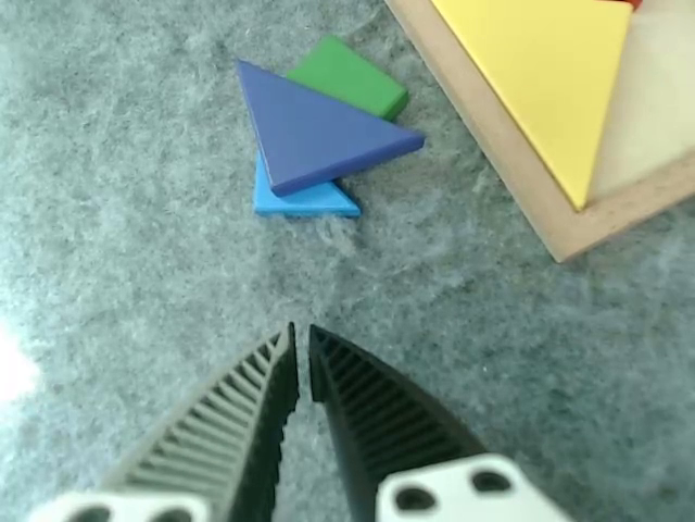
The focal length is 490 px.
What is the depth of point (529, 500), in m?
0.069
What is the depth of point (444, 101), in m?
0.154
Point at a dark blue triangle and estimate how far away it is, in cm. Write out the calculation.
Location: (316, 135)
Endpoints: (293, 193), (332, 99)
Apparent size = √((332 − 293)² + (193 − 99)²) = 102 px
Physical size ≈ 2.9 cm
Distance from the camera = focal length × physical size / apparent size = 490 × 2.9 / 102 = 13.9 cm
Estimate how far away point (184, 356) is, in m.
0.158
